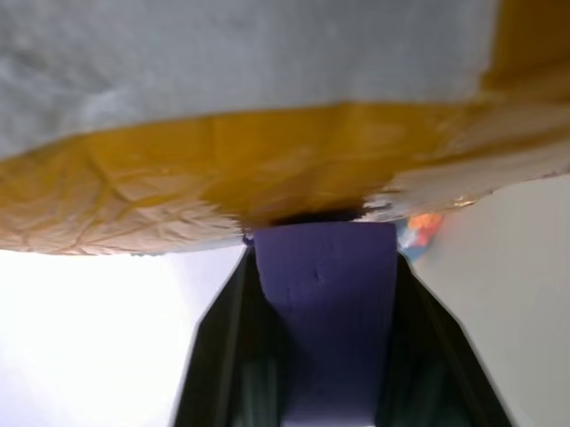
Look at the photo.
Tell me the distance between the camera and the spot at pixel <539, 74>. Give it in inches. Leave out the unit.
1.6

Tell me the distance between the camera and the spot at pixel <221, 43>. Give it in inches. Leave out the unit.
1.5

Tell me the distance between the camera and the spot at pixel <295, 317>. Give it in inches. Leave out the unit.
2.6

Tell me the distance between the camera and the spot at pixel <401, 144>. Give it in inches. Leave out the unit.
2.0

Tell me the distance between the camera and the spot at pixel <404, 393>. Give it in inches. Leave out the unit.
2.5

Tell me the distance between the camera and the spot at pixel <330, 388>. Give it in inches. Leave out the unit.
2.7

